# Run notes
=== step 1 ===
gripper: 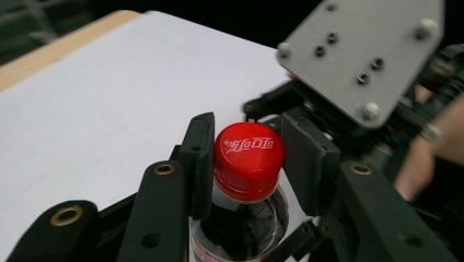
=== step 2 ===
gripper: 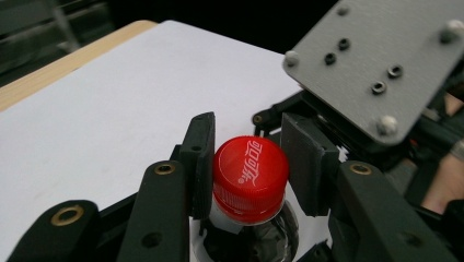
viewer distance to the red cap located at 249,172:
9.1 centimetres.
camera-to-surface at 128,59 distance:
46.4 centimetres.
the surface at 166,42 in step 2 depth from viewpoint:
51.5 centimetres.
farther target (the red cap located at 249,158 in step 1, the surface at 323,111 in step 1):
The surface at 323,111 in step 1.
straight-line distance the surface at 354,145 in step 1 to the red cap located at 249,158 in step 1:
8.1 centimetres.
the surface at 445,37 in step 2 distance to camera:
8.7 centimetres.
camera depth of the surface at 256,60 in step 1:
48.0 centimetres.
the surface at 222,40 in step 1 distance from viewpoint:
51.4 centimetres.
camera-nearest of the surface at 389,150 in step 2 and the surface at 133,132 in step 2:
The surface at 389,150 in step 2.
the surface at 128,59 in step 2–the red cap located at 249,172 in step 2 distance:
45.6 centimetres.
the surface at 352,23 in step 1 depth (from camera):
11.6 centimetres.
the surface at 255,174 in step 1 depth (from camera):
9.0 centimetres.
